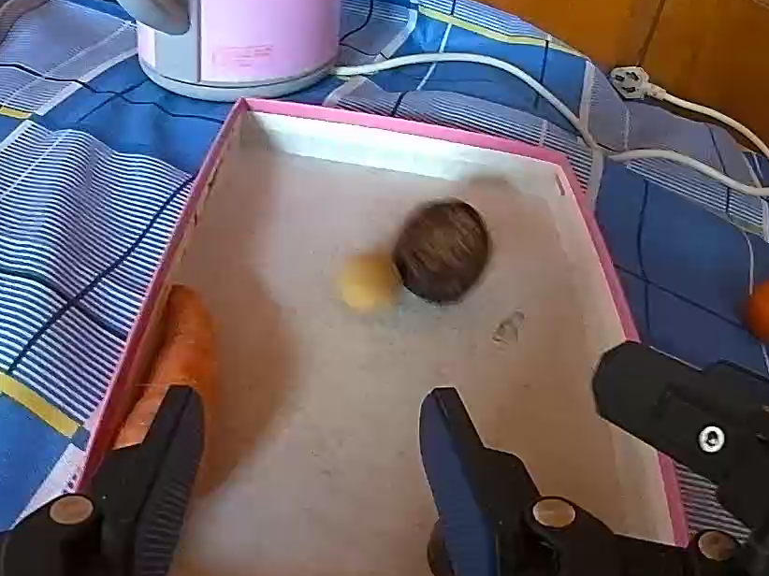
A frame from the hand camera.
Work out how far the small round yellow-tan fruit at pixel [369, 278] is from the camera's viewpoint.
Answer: 23.5 centimetres.
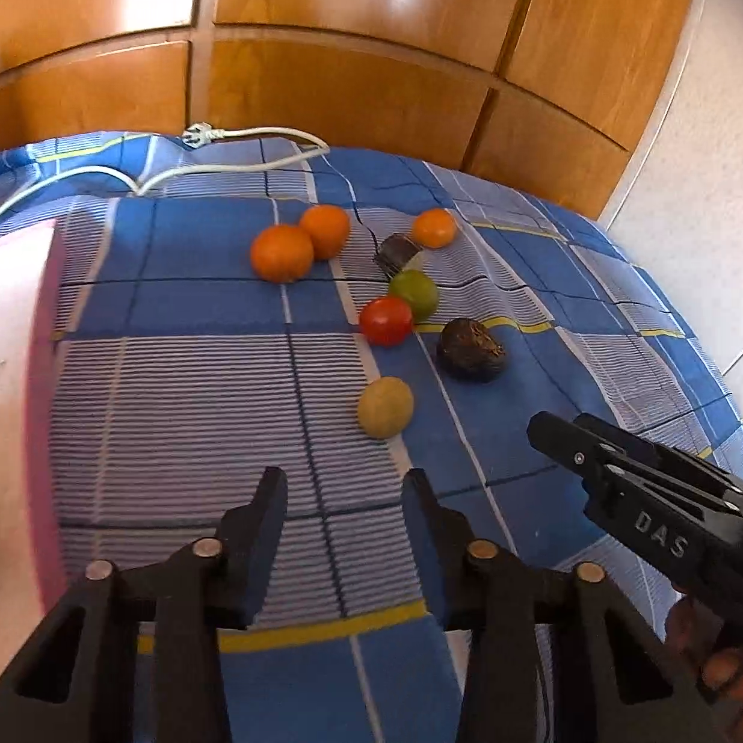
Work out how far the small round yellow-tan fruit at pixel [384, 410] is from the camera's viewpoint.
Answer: 16.3 centimetres.
